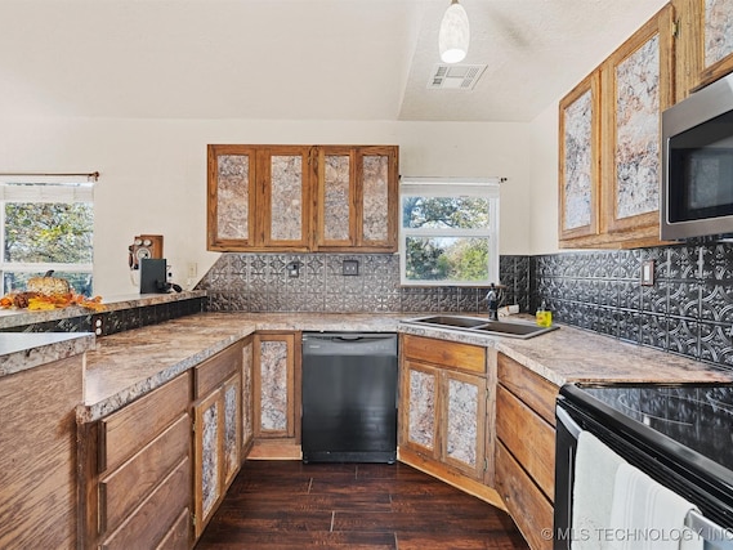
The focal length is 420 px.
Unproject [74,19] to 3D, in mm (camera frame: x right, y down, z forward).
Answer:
(-1808, -1576, 2607)

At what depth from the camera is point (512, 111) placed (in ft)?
9.81

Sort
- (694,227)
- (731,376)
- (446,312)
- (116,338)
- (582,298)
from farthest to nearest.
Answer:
(446,312) → (582,298) → (116,338) → (731,376) → (694,227)

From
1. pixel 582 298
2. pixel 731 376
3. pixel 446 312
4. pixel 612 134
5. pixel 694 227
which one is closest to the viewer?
pixel 694 227

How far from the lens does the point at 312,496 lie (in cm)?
222

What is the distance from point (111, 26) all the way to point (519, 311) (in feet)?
11.0

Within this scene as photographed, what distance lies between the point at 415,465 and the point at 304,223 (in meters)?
1.69

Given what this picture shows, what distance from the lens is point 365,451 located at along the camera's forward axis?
257 centimetres

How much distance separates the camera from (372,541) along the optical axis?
186cm

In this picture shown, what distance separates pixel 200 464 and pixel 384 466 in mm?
1212

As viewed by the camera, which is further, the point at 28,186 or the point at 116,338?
the point at 28,186

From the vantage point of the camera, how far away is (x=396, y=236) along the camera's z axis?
9.40ft

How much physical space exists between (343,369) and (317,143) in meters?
1.76

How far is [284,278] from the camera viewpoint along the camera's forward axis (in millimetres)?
3237

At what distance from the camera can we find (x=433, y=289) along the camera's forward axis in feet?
10.6

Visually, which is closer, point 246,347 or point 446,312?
point 246,347

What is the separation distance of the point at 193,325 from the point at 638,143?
235 centimetres

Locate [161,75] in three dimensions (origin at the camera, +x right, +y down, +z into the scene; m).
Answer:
(-1.43, -1.39, 2.94)

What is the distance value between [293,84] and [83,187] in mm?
1857

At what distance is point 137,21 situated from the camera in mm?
2587

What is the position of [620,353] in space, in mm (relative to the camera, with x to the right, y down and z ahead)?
(1029, 319, 1722)

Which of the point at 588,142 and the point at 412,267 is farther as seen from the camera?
the point at 412,267

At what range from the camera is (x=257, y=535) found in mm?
1901
